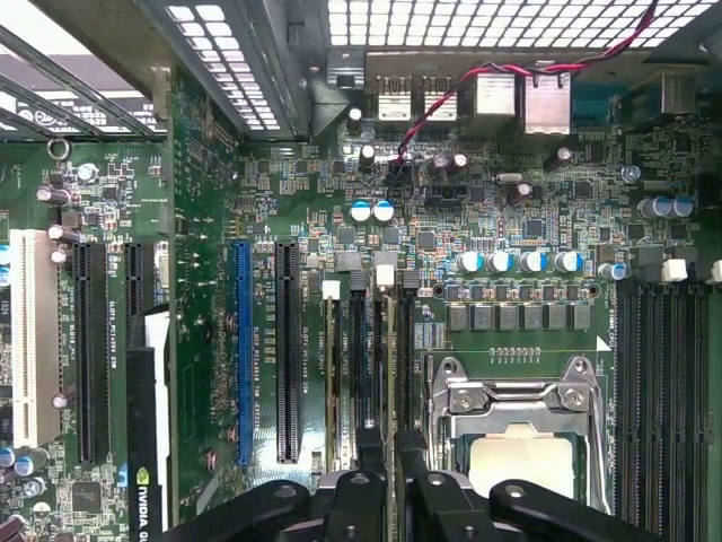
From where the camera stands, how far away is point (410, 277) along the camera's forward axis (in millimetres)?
170

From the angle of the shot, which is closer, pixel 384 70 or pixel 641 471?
pixel 384 70

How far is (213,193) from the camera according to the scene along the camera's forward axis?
0.146 meters

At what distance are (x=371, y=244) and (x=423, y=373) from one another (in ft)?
0.192

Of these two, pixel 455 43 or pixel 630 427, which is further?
pixel 630 427

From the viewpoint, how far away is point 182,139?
0.121m

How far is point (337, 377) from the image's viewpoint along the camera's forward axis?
187mm

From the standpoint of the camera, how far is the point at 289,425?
18.3cm

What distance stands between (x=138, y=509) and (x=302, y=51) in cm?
14.7

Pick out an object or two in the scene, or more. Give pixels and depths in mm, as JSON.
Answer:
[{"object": "CPU socket", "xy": [513, 419], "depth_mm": 183}]

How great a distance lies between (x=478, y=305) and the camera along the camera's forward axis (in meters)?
0.183

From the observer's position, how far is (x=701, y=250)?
0.625 ft

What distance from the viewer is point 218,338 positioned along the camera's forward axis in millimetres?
151

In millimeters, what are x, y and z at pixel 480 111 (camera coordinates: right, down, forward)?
(43, -60, 160)

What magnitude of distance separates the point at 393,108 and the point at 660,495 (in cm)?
19.7

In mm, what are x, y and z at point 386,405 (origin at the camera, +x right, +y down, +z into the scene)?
(11, 54, 188)

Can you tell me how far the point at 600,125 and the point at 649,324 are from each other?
0.087 meters
